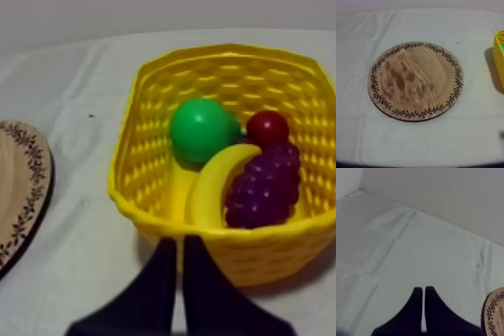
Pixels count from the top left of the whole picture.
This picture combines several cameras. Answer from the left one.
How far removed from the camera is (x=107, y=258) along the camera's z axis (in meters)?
0.31

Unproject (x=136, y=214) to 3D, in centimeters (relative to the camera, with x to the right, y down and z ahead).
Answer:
(-1.9, 2.9, 21.1)

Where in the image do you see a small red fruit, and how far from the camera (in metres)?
[268,128], 0.341 metres

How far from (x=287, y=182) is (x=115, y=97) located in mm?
295

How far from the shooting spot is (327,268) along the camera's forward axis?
0.872ft

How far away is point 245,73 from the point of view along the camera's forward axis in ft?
1.15

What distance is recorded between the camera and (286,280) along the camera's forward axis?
0.870 ft

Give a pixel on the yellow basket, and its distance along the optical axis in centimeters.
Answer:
(276, 246), 20.7 centimeters

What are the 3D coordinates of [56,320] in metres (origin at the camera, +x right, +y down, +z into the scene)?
(-0.098, 0.131, 0.270)

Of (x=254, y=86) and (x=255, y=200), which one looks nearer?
(x=255, y=200)

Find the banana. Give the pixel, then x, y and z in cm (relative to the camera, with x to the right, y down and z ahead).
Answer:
(209, 183), at (3.7, 1.4, 31.0)

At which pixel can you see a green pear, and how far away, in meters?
(200, 130), 0.335 meters

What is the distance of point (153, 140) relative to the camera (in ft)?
1.08

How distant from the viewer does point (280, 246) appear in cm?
20.7

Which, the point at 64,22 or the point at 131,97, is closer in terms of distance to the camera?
the point at 131,97

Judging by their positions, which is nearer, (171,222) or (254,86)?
(171,222)

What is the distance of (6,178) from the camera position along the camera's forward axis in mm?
397

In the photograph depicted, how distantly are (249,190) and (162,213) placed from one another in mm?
81

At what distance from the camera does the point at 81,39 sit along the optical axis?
2.142ft

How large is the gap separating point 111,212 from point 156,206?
6.4cm

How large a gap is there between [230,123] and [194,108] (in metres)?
0.04
